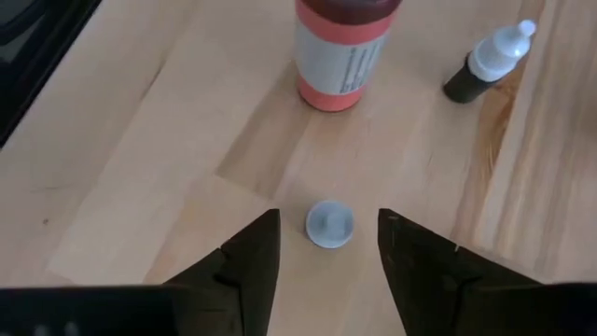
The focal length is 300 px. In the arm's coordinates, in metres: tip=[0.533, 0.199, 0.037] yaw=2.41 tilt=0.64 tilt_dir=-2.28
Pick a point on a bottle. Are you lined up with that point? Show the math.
Bottle: pixel (492, 60)
Going straight down, the gripper lands at: (328, 224)
Gap right in the image: about 0.067 m
Gap up in the image: about 0.064 m
Image right, in the arm's axes = (cos(yaw), sin(yaw)) = (cos(2.41), sin(2.41)) = (-0.744, 0.668)
Image up, in the arm's axes = (-sin(yaw), cos(yaw)) = (-0.668, -0.744)
Move = gap right * image right + gap up * image up = 0.067 * (-0.744, 0.668) + 0.064 * (-0.668, -0.744) = (-0.093, -0.003) m
Target = tip + move = (0.533, 0.199) + (-0.093, -0.003) = (0.440, 0.196) m
Length of the move = sqrt((-0.093)^2 + (-0.003)^2) = 0.093 m
Lined up (within 0.02 m)? 0.093 >= 0.02, so no
